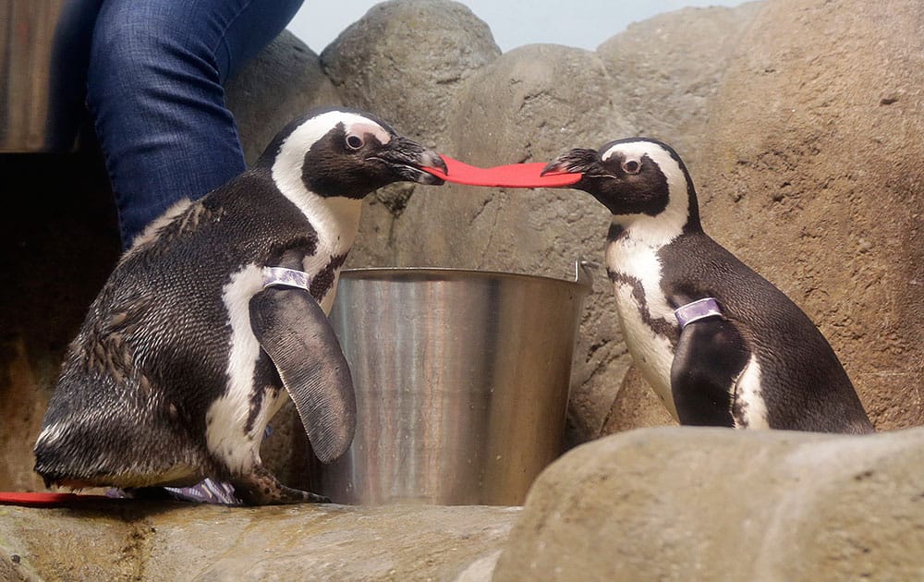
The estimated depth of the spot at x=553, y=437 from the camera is 1.947 meters.
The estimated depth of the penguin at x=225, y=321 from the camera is 1.520 meters.
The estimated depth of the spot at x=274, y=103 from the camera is 2.289 meters.
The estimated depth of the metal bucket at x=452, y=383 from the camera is 1.872 meters.
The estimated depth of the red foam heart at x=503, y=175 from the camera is 1.644 meters.
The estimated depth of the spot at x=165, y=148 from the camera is 1.700 meters.
